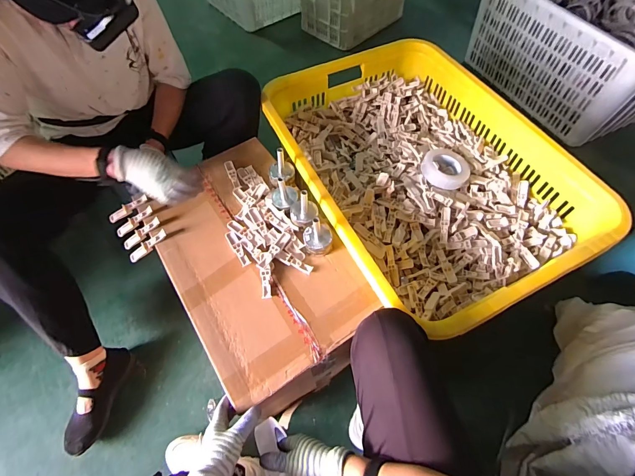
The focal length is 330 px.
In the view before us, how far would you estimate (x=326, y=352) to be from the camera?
2.087 ft

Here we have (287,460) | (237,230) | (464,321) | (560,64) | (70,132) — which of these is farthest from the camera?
(560,64)

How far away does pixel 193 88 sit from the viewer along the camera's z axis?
91.2cm

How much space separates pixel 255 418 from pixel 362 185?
23.75 inches

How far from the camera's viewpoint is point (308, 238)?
2.359 ft

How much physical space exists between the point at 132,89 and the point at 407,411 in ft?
3.084

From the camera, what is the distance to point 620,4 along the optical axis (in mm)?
1373

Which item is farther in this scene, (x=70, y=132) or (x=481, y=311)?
(x=70, y=132)

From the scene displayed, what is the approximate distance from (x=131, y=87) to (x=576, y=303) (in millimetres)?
1300

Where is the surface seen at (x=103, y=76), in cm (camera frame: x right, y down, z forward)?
(-50.8, -38.4, 79.0)

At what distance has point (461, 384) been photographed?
1.029 metres

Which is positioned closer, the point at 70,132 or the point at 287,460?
the point at 287,460

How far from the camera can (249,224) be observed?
30.42 inches

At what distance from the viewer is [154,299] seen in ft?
3.416

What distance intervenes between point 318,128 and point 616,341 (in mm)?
903

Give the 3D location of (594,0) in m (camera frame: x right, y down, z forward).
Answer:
(1.130, -0.970, 1.356)

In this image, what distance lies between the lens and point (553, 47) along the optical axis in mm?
1249

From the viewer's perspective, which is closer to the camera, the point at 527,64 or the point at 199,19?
the point at 527,64

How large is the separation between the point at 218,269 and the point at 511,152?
834 millimetres

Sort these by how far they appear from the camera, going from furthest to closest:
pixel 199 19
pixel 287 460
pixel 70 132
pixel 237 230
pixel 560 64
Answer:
pixel 199 19 → pixel 560 64 → pixel 70 132 → pixel 237 230 → pixel 287 460

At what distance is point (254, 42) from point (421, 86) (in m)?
1.199

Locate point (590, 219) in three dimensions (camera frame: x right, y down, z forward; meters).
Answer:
(0.639, -0.044, 0.778)

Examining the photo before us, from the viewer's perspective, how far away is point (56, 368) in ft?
3.234
